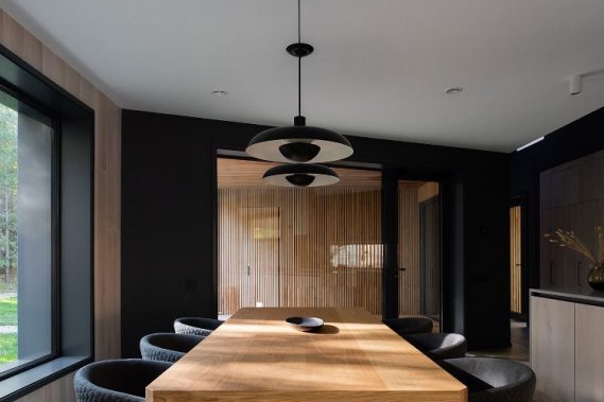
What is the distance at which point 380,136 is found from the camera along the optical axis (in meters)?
6.04

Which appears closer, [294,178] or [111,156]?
[294,178]

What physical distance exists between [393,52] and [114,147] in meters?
2.64

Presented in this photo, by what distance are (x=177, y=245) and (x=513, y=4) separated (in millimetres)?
3475

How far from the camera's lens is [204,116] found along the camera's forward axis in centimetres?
509

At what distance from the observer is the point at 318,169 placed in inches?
135

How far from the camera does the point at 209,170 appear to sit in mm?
5095

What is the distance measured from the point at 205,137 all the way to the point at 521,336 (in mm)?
5524

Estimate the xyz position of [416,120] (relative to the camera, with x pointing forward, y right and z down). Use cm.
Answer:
(533, 118, -83)

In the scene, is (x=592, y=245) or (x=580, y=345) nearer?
(x=580, y=345)

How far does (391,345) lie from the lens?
2.42m

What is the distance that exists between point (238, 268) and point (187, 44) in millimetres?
2815

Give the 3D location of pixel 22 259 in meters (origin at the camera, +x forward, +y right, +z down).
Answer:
(3.61, -2.01, 0.42)

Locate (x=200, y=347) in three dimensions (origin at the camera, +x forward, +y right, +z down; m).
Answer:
(2.37, -0.48, 0.70)

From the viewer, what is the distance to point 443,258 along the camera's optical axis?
6.77 m

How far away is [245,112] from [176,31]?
1.79 metres

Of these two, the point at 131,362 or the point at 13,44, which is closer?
the point at 131,362

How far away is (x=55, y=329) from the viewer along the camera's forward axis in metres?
3.88

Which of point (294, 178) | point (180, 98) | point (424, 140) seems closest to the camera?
point (294, 178)

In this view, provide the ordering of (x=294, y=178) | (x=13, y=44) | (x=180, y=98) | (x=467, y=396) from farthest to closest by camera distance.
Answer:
(x=180, y=98) > (x=294, y=178) > (x=13, y=44) > (x=467, y=396)

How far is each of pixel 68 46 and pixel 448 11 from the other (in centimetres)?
243

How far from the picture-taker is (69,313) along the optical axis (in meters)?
3.94

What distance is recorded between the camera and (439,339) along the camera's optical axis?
119 inches
